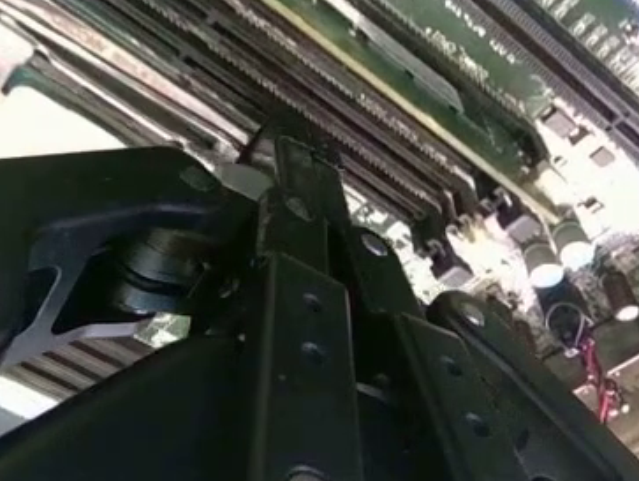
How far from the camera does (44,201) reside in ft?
0.29

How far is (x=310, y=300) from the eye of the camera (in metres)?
0.10

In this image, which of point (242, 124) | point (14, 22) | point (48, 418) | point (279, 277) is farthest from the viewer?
point (242, 124)

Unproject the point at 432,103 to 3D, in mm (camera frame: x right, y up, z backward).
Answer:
(25, 31, -159)

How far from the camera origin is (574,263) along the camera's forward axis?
18.3 cm

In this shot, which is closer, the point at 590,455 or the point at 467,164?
the point at 590,455

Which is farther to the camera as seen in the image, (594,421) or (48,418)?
(594,421)

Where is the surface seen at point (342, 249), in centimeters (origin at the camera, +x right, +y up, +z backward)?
(0.4, -0.1, -12.6)

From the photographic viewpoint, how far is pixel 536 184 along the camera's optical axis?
16.2 cm

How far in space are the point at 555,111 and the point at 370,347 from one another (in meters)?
0.08

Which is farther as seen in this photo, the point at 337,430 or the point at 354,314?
the point at 354,314

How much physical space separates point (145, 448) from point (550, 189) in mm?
120

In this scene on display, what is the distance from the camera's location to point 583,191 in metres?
0.18

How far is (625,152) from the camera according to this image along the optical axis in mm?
162

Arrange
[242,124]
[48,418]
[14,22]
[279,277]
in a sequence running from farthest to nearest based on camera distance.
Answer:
[242,124]
[14,22]
[279,277]
[48,418]

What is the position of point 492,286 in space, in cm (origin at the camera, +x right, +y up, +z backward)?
(4.7, -1.2, -20.0)

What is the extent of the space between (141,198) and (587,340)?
0.13 meters

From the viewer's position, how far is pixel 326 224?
12.9 cm

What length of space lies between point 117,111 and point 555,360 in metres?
0.14

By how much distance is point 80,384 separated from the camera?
22.6 centimetres

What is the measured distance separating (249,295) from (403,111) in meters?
0.08

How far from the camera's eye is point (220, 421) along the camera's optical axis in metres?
0.08

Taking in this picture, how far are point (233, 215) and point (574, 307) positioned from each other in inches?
4.39
